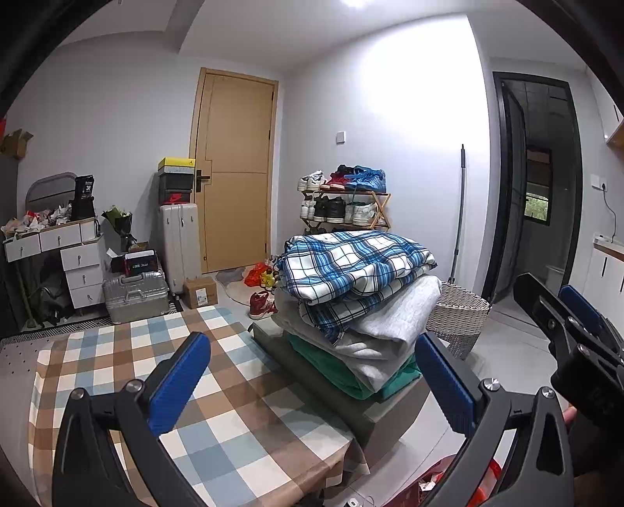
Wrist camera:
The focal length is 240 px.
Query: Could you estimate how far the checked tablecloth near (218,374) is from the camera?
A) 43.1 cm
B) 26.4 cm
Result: A
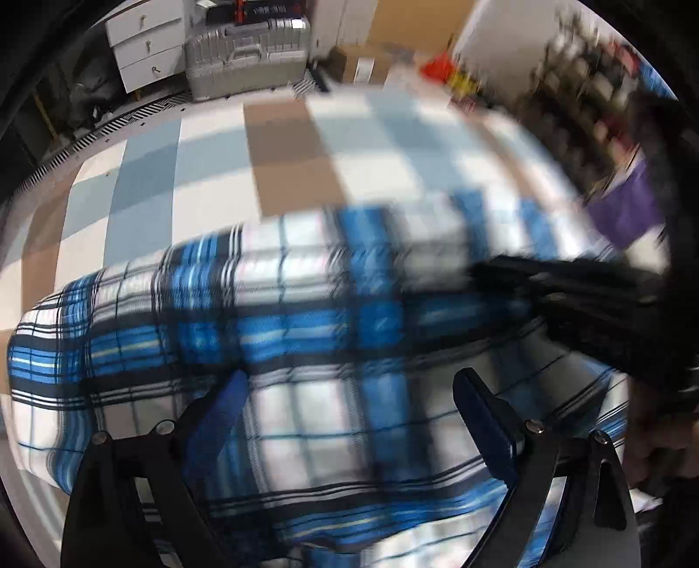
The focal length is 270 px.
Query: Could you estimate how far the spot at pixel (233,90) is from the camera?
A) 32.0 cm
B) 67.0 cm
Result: B
